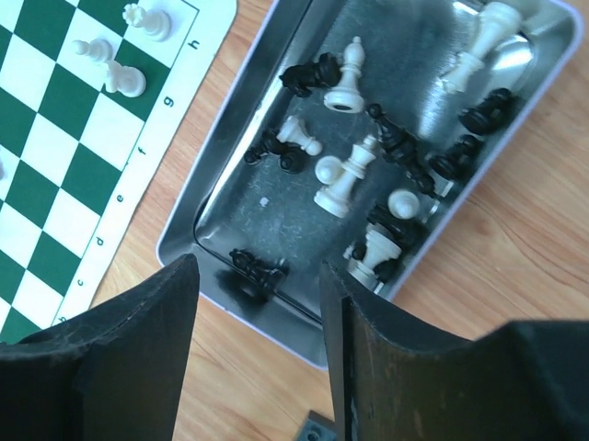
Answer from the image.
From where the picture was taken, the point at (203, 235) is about 0.251 m away.
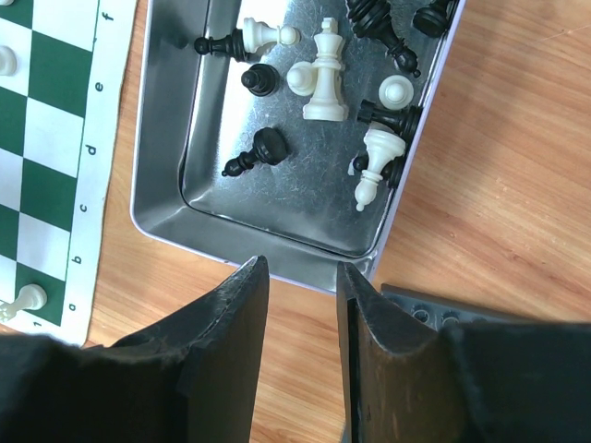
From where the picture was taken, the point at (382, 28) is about 0.168 m away.
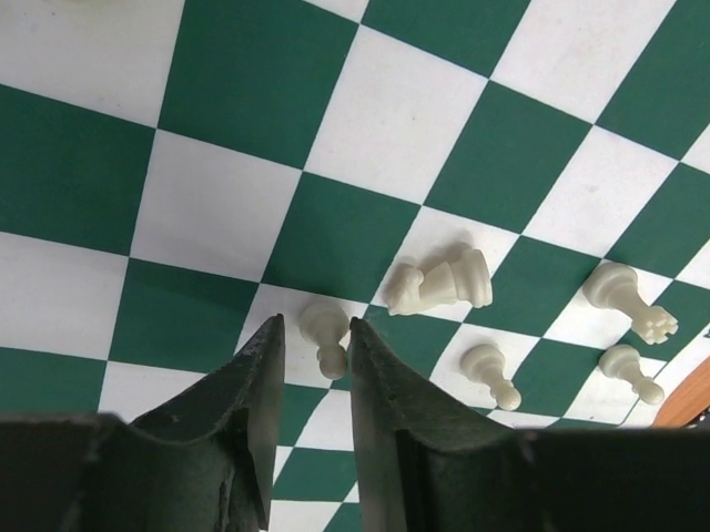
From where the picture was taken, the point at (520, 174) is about 0.143 m away.
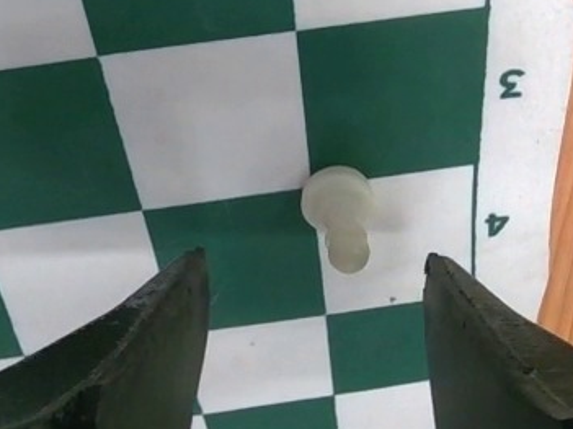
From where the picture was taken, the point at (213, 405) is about 0.199 m away.
